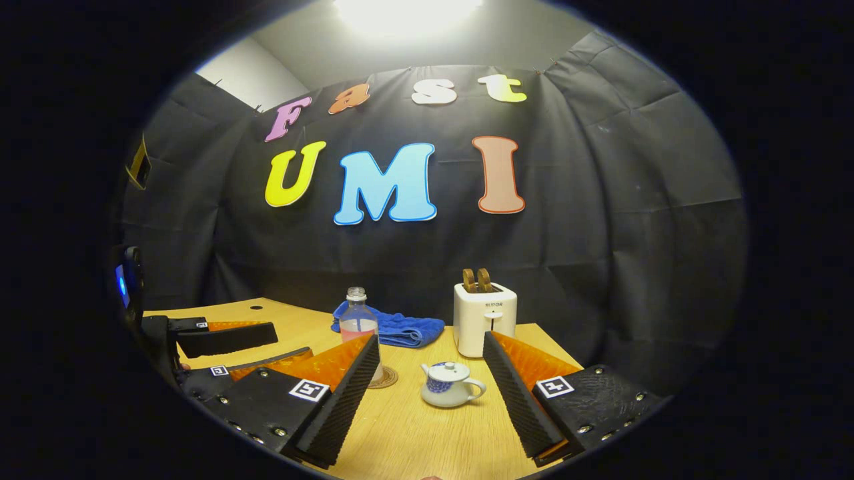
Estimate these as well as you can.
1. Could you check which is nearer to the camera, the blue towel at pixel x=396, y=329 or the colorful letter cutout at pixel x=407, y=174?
Looks like the blue towel.
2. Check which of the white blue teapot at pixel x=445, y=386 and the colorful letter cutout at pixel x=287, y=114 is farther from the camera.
The colorful letter cutout, by depth.
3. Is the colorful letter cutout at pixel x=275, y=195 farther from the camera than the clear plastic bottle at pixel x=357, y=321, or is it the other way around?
The colorful letter cutout, I'd say.
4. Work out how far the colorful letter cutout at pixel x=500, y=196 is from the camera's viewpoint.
640 millimetres, roughly.
